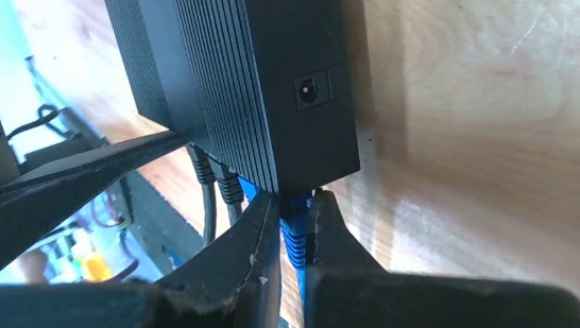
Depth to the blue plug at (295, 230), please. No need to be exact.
approximately 4 in
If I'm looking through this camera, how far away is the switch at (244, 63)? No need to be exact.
approximately 5 in
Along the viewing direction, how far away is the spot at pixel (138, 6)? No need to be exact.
approximately 7 in
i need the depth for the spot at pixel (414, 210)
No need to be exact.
approximately 5 in
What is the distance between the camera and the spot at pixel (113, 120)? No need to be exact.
approximately 16 in
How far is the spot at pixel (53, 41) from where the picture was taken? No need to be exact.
approximately 19 in
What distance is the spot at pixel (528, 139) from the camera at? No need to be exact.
approximately 4 in
